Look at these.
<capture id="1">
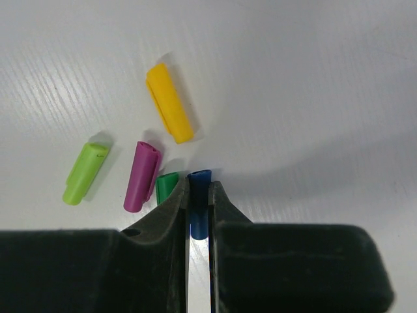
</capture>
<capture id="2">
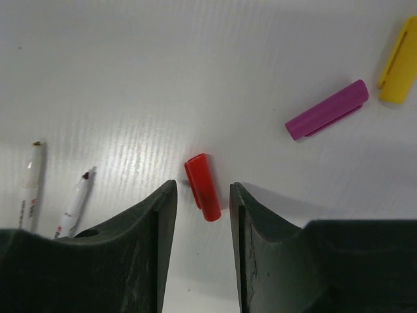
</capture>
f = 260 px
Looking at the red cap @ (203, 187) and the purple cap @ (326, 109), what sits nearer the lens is the purple cap.
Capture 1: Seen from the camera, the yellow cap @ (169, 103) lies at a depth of 5 in.
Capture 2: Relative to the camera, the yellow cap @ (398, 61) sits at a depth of 5 in.
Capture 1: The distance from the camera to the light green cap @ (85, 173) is 6 in.
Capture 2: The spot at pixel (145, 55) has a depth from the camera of 5 in.
